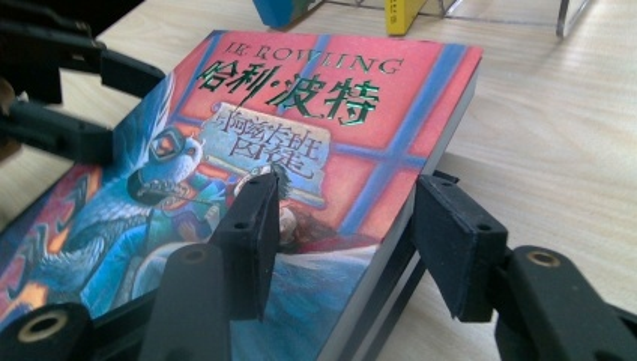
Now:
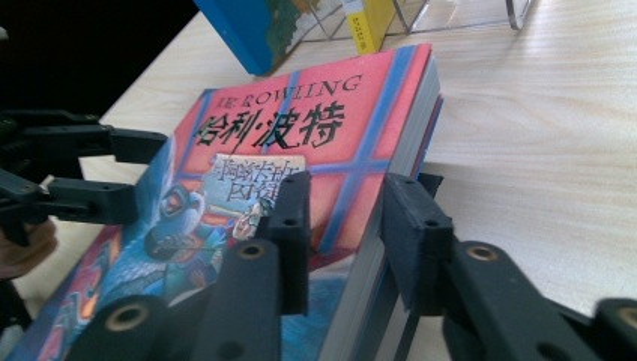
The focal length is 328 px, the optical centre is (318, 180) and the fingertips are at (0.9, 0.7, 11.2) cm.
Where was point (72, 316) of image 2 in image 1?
[38, 249]
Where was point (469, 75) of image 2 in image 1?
[499, 76]
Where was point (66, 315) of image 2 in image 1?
[31, 246]
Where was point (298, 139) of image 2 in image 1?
[322, 110]
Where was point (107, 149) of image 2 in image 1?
[95, 69]
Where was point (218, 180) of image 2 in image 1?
[220, 131]
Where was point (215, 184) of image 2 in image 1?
[217, 134]
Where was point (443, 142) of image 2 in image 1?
[459, 140]
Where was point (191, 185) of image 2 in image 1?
[188, 130]
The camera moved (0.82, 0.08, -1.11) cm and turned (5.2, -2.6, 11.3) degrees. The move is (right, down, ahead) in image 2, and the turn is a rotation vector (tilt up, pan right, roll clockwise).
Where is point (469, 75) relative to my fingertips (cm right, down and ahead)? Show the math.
Same point in image 1: (499, 76)
Lens distortion: small
Without the rotation = (499, 76) rotated by (-5.2, 2.6, -11.3) degrees = (492, 71)
Parallax in x = 492 - 469 = 23 px
Pixels from centre = 492 - 318 = 174 px
Depth = (focal length * move right - pixels from centre * move ahead) / parallax = (328 * 0.82 - 174 * (-1.11)) / 23 = (268.96 - (-193.14)) / 23 = 462.1 / 23 = 20.1 cm
Right of the camera ~ 9.4 cm
Down from the camera ~ -6.4 cm
Offset = (right, down, depth) - fingertips = (9.4, -6.4, 20.1) - (0.9, 0.7, 11.2) = (8.5, -7.1, 8.9) cm
Would closing now pinch that exact spot? no
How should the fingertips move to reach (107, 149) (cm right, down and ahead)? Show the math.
Same point in image 1: (95, 69)
Lens distortion: small
Without the rotation = (95, 69) rotated by (-5.2, 2.6, -11.3) degrees = (107, 146)
Parallax in y = 146 - 149 = -3 px, too small to triangulate
Depth ~ 22.7 cm
Right of the camera = (x - centre x) * depth / focal length = (107 - 318) * 22.7 / 328 = -14.6 cm
Down from the camera = (y - centre y) * depth / focal length = (149 - 180) * 22.7 / 328 = -2.1 cm
Offset = (right, down, depth) - fingertips = (-14.6, -2.1, 22.7) - (0.9, 0.7, 11.2) = (-15.5, -2.8, 11.5) cm
Would closing now pinch that exact spot? no
